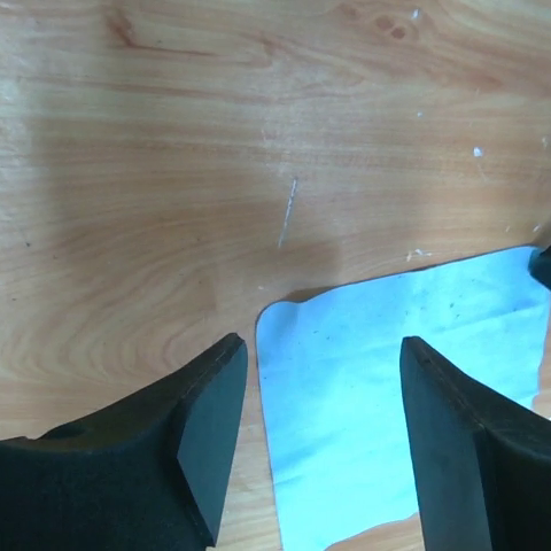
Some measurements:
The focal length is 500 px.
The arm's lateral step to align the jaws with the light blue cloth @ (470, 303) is 6 centimetres to the right.
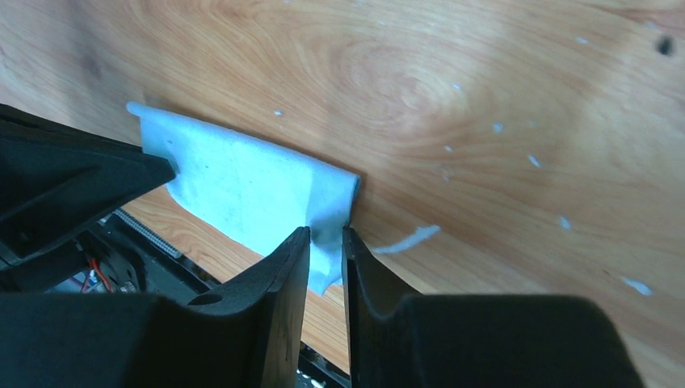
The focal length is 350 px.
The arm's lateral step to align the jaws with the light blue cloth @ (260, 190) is 3 centimetres to the left.
